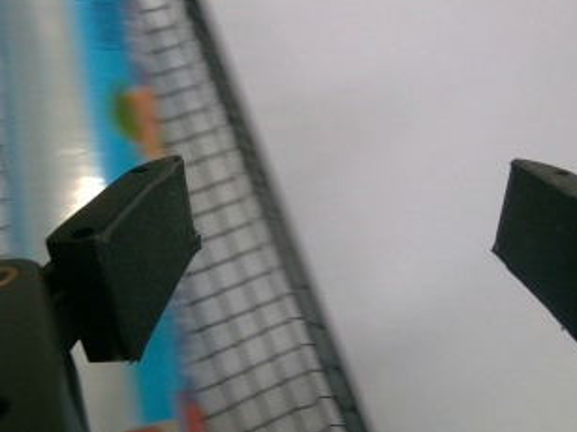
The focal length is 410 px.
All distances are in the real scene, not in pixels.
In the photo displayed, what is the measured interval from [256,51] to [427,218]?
128 millimetres

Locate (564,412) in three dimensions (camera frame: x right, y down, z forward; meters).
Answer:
(0.143, 0.102, 0.198)

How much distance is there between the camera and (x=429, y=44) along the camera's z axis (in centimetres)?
22.8

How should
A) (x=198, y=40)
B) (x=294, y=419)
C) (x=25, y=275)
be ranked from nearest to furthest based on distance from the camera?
1. (x=25, y=275)
2. (x=294, y=419)
3. (x=198, y=40)

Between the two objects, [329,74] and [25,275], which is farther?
[329,74]

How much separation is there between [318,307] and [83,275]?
142 millimetres

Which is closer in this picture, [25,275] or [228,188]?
[25,275]

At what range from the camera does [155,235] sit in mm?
88

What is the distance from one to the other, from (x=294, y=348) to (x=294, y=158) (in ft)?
0.31

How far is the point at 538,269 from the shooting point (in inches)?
3.41

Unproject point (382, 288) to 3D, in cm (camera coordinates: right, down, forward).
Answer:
(4.8, 3.7, 20.4)

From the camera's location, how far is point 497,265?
209 mm

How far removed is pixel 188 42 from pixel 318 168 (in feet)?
0.33

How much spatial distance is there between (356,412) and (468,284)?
0.09m

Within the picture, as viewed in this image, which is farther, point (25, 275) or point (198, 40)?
point (198, 40)

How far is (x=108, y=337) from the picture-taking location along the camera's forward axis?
7.8 centimetres

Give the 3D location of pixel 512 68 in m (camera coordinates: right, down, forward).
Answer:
(0.132, -0.087, 0.229)

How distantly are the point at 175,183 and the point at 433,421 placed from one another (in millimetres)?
174

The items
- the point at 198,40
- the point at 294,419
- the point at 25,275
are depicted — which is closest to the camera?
the point at 25,275

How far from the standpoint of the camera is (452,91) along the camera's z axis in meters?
0.22

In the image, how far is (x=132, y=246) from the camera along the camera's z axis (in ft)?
0.26

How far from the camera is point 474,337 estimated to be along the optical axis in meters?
0.20

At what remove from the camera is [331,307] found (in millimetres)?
200
